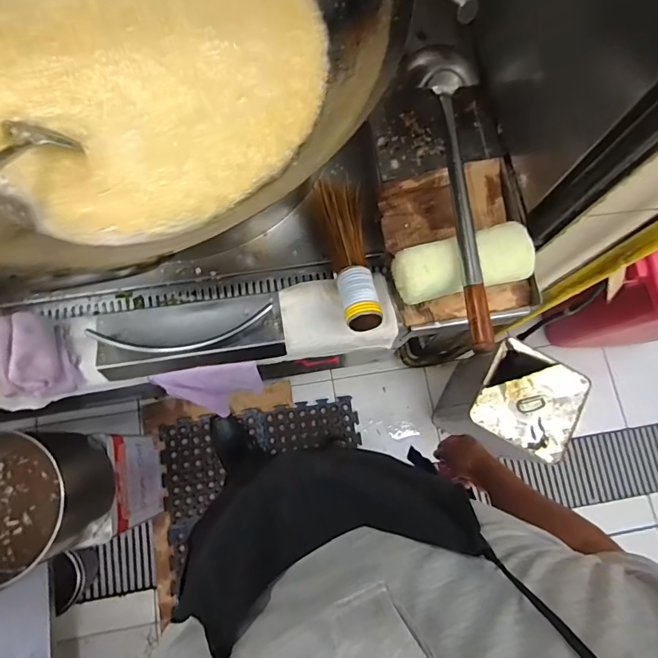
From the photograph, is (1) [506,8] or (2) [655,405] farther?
(2) [655,405]

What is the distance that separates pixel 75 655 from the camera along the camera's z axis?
49.10 inches

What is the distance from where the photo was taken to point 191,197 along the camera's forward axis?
1.730 feet

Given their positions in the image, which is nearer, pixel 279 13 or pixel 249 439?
pixel 279 13

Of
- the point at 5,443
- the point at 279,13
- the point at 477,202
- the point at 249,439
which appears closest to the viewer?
the point at 279,13

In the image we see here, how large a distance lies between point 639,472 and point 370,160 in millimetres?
1446

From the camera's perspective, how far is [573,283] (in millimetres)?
705

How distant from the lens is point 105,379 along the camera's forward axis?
24.54 inches

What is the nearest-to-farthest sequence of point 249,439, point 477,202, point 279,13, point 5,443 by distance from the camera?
point 279,13, point 477,202, point 5,443, point 249,439

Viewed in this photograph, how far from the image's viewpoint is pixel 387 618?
21.2cm

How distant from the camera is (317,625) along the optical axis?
0.230m

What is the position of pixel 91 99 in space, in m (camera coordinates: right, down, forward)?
(-0.298, -0.288, 0.559)

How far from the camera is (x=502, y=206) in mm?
676

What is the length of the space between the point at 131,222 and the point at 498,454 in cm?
114.7

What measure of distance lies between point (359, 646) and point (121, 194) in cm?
51.3

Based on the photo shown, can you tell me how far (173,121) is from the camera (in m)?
0.553

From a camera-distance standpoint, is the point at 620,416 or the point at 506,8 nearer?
the point at 506,8

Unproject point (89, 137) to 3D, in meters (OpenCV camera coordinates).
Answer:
(-0.297, -0.237, 0.551)

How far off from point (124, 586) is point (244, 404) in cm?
64.9

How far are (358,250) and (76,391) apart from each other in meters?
0.435

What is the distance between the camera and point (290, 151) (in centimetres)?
55.1

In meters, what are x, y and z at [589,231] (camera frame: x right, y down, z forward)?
(0.422, -0.158, 0.722)

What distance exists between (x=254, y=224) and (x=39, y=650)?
1.140m
